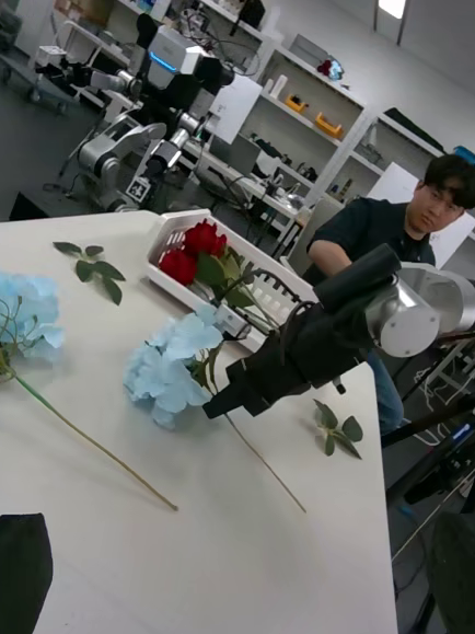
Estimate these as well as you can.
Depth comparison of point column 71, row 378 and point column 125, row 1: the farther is point column 125, row 1.
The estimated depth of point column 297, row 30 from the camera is 5.25 m.
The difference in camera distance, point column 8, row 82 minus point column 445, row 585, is 4.64 m.
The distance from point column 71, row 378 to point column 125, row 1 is 6.63 m.
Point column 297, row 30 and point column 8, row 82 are 3.47 m apart.
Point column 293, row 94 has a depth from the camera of 5.46 m.
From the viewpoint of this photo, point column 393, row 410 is 1.70 m away.
